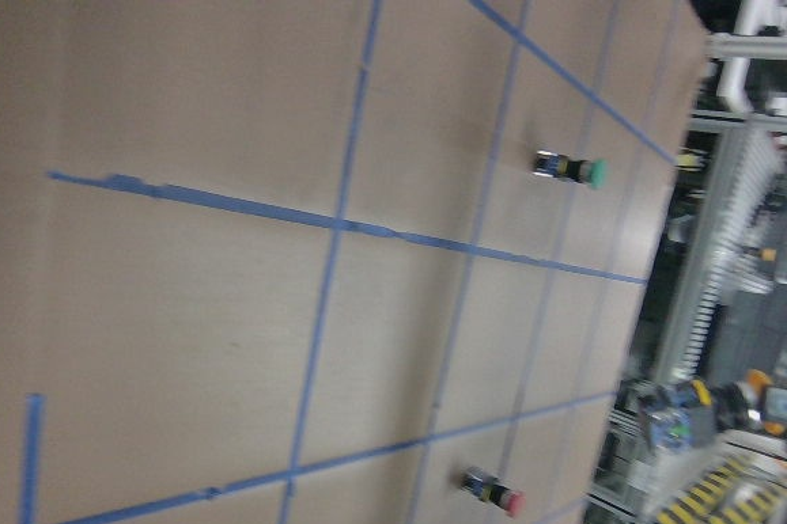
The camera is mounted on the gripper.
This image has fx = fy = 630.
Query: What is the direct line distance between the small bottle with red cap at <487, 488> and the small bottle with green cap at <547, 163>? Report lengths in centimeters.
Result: 44.7 cm
